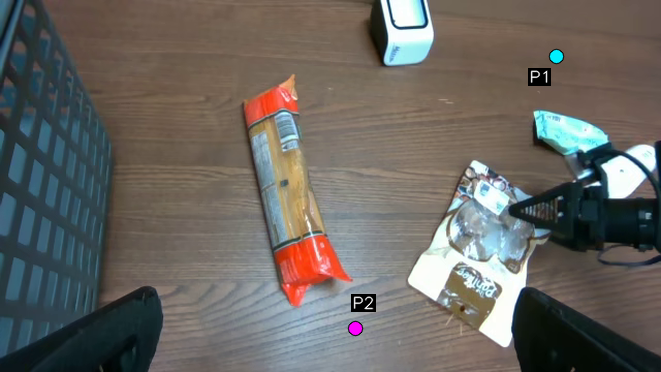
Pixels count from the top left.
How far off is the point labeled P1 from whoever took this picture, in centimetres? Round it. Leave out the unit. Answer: 71
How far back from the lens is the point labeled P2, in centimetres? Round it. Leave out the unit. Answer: 42
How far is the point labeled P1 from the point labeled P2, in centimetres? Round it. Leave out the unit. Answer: 71
